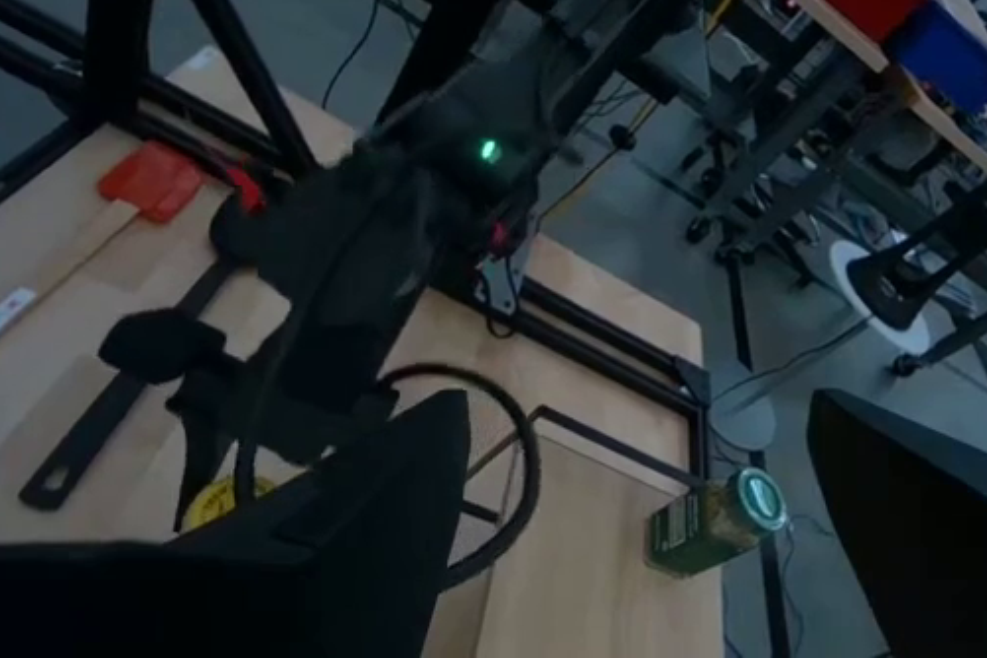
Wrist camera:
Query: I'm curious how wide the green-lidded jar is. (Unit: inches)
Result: about 2.0 in
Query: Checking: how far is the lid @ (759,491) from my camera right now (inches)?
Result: about 17.1 in
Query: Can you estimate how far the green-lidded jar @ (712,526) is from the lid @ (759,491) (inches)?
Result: about 1.6 in
